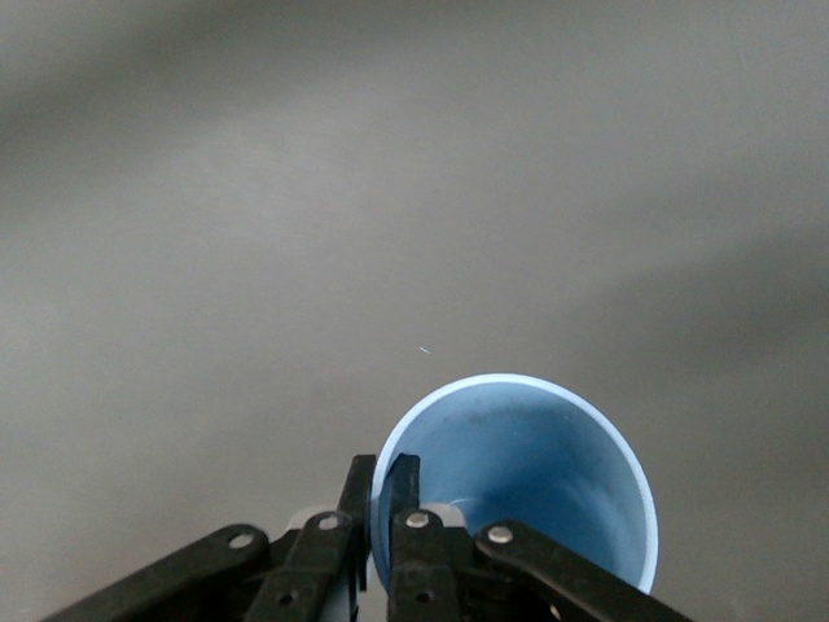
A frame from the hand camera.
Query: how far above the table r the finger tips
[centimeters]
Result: about 33.7 centimeters
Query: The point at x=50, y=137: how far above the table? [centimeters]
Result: about 0.0 centimeters
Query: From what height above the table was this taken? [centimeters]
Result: about 47.3 centimeters
